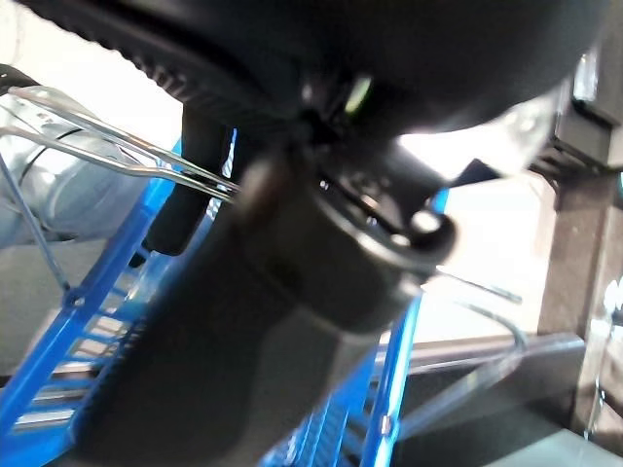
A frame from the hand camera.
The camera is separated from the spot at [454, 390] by 63.5 cm.
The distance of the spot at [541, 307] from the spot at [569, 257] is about 19.3 cm.
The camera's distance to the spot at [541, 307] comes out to 100.5 cm.
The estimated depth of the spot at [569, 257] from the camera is 94.9 cm.
